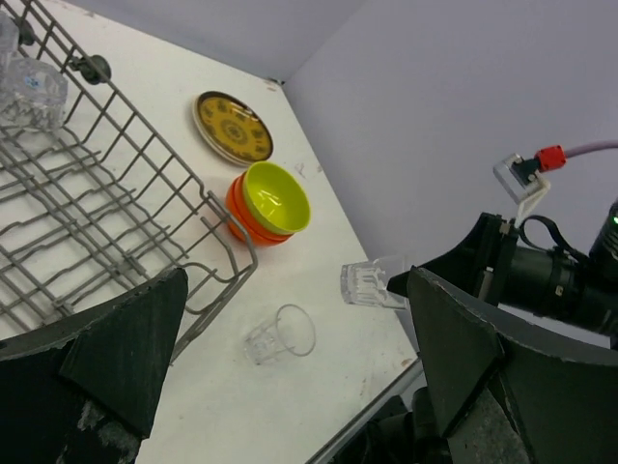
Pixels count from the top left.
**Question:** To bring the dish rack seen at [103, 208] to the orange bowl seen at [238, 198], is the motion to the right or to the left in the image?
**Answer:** right

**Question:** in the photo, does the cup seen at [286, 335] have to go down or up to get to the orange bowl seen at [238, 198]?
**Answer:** up

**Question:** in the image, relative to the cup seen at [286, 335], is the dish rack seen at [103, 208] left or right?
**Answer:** left

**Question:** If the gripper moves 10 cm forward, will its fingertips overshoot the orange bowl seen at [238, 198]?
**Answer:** no

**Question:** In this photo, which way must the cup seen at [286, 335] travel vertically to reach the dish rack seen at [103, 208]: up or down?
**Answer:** up

